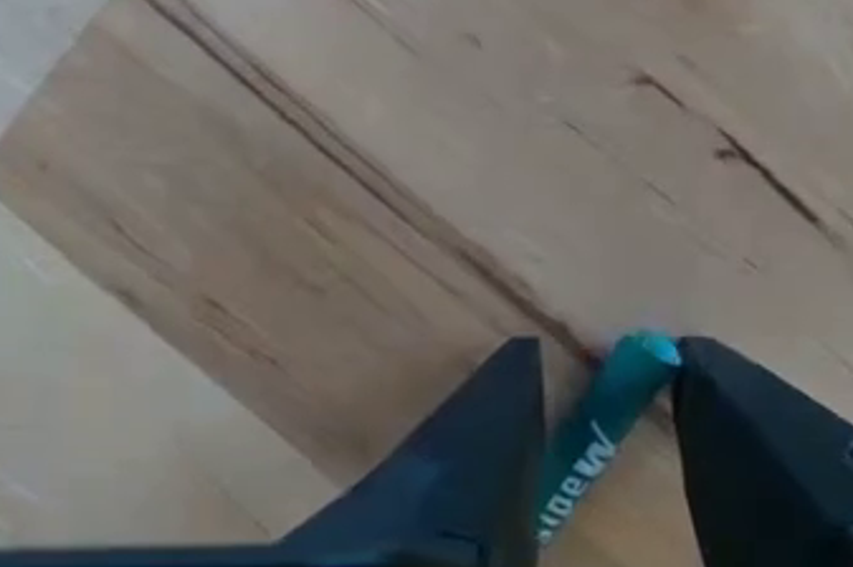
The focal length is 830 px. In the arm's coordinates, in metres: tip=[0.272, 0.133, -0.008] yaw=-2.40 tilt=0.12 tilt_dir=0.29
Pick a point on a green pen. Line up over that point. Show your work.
Green pen: pixel (575, 474)
Going straight down, the gripper lands at: (605, 370)
Offset right in the picture: about -0.003 m
Offset up in the picture: about -0.012 m
Picture right, in the arm's axes = (cos(yaw), sin(yaw)) = (cos(-2.40), sin(-2.40)) = (-0.737, -0.675)
Picture up, in the arm's axes = (-sin(yaw), cos(yaw)) = (0.675, -0.737)
Move = offset right * picture right + offset up * picture up = -0.003 * (-0.737, -0.675) + (-0.012) * (0.675, -0.737) = (-0.006, 0.011) m
Goal = tip + move = (0.272, 0.133) + (-0.006, 0.011) = (0.266, 0.144) m
Distance to move = sqrt((-0.006)^2 + 0.011^2) = 0.013 m
Already lined up (within 0.02 m)? 0.013 < 0.02, so yes
